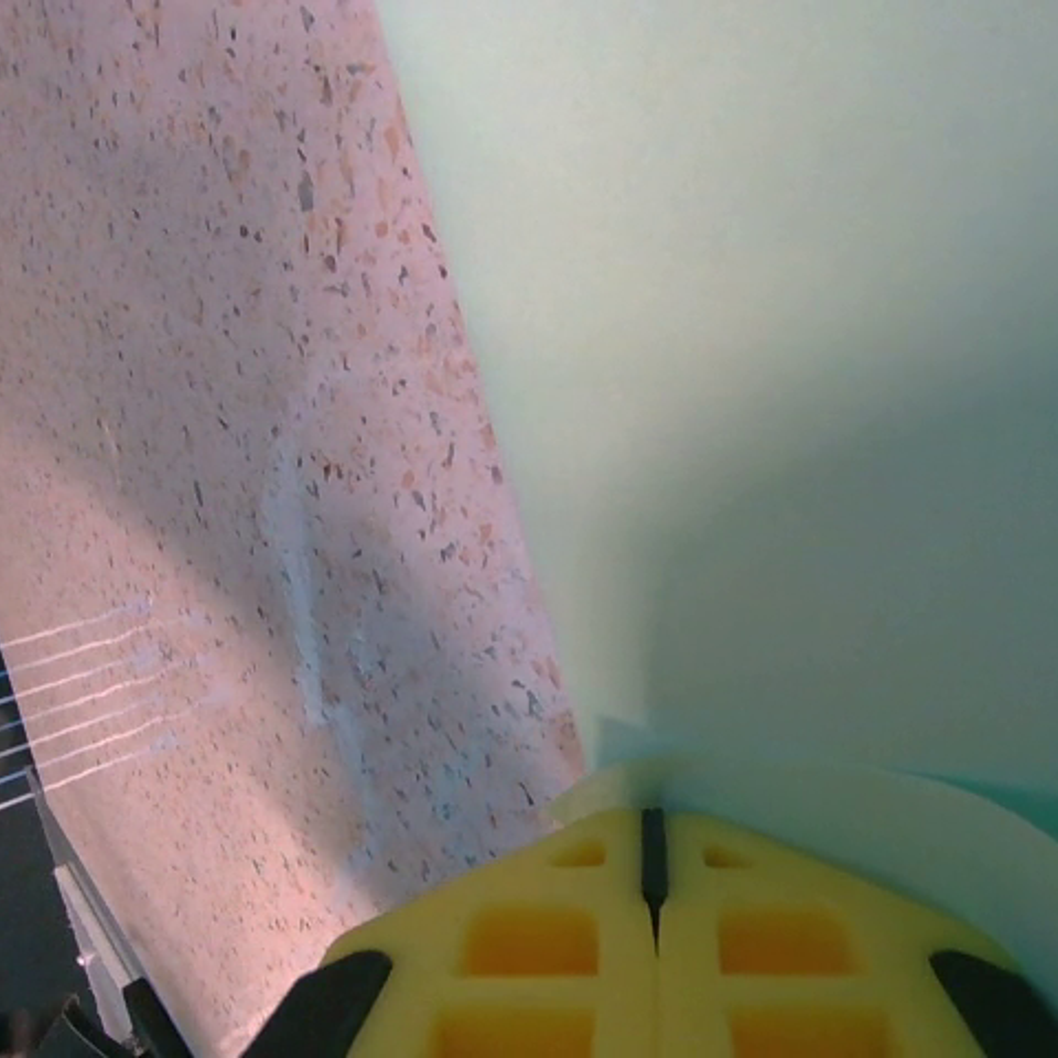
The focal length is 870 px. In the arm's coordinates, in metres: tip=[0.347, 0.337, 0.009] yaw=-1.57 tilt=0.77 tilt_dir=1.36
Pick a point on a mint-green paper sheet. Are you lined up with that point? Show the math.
Mint-green paper sheet: pixel (911, 331)
Going straight down, the gripper lands at: (671, 849)
Error right in the image ~ 0.024 m
Error up in the image ~ 0.057 m
Image right, in the arm's axes = (cos(yaw), sin(yaw)) = (cos(-1.57), sin(-1.57)) = (0.001, -1.000)
Image up, in the arm's axes = (-sin(yaw), cos(yaw)) = (1.000, 0.001)
Move = error right * image right + error up * image up = 0.024 * (0.001, -1.000) + 0.057 * (1.000, 0.001) = (0.057, -0.024) m
New position = tip + move = (0.347, 0.337) + (0.057, -0.024) = (0.404, 0.313) m
Length of the move = sqrt(0.057**2 + (-0.024)**2) = 0.062 m
Lined up (within 0.02 m)? 0.062 >= 0.02, so no
